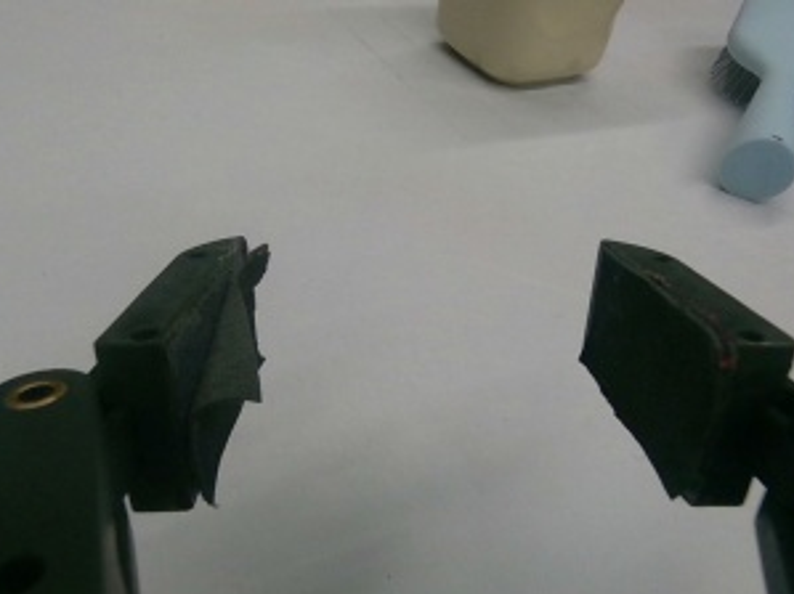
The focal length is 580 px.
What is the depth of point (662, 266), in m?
0.10
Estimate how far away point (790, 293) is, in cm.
22.1
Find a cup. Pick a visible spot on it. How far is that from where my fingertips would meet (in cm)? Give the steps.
Where the fingertips would meet: at (419, 293), depth ≈ 10.8 cm
Cup: at (527, 38), depth ≈ 29.3 cm
Forward = object depth − fingertip depth = 29.3 − 10.8 = 18.5 cm
Right of the fingertips ≈ 6.3 cm
Down from the fingertips ≈ -13.9 cm
Total distance = √(forward² + right² + down²) = √(18.5² + 6.3² + (-13.9)²) = 24.0 cm
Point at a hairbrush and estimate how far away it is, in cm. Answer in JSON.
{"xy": [787, 86], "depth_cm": 29.4}
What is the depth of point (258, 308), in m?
0.18
